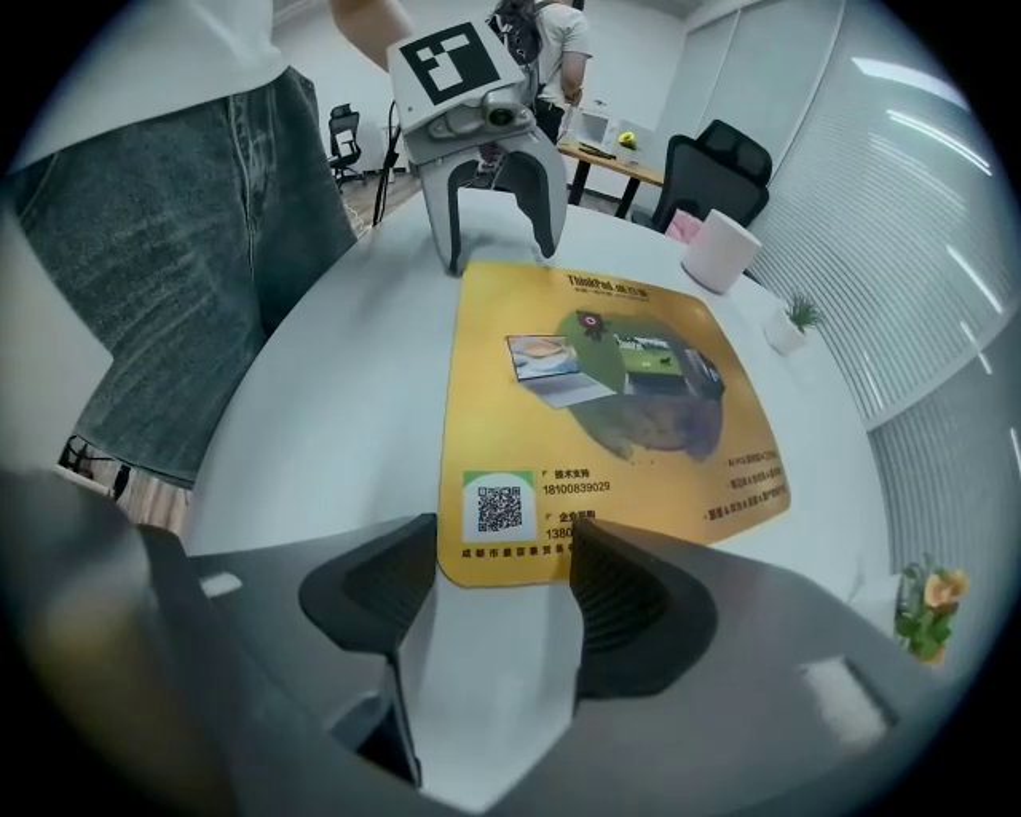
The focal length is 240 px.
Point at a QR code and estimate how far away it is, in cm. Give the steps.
Position in the image: (498, 503)
Edge pixels: (499, 487), (499, 530)
Apparent size = 530 - 487 = 43 px
Physical size ≈ 2.1 cm
Distance = focal length · physical size / apparent size = 240 · 2.1 / 43 = 11.7 cm
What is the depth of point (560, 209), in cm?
17.1
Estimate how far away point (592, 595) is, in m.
0.07
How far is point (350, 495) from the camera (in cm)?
10.9
